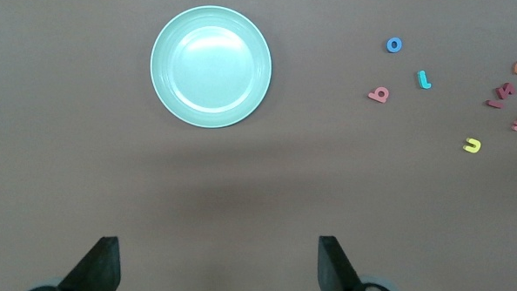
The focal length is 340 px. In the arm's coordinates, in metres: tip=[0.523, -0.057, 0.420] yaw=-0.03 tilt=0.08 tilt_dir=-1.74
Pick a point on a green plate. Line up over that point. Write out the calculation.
Green plate: pixel (210, 55)
Going straight down, the gripper lands at: (237, 111)
Gap right in the picture ≈ -0.046 m
Gap up in the picture ≈ 0.095 m
Picture right, in the arm's axes = (cos(yaw), sin(yaw)) = (cos(-0.03), sin(-0.03)) = (1.000, -0.030)
Picture up, in the arm's axes = (-sin(yaw), cos(yaw)) = (0.030, 1.000)
Move = gap right × picture right + gap up × picture up = -0.046 × (1.000, -0.030) + 0.095 × (0.030, 1.000) = (-0.043, 0.096) m
Goal = tip + move = (0.523, -0.057) + (-0.043, 0.096) = (0.480, 0.039) m
Distance to move = √((-0.043)² + 0.096²) = 0.105 m
Already lined up (within 0.02 m)? 0.105 ≥ 0.02, so no
